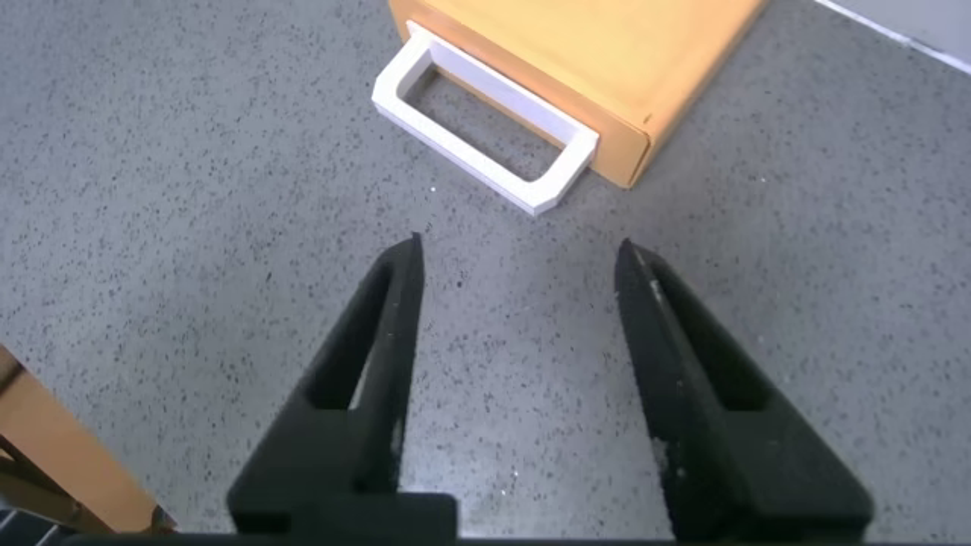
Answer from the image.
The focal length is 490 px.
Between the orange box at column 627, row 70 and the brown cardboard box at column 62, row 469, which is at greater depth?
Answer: the brown cardboard box
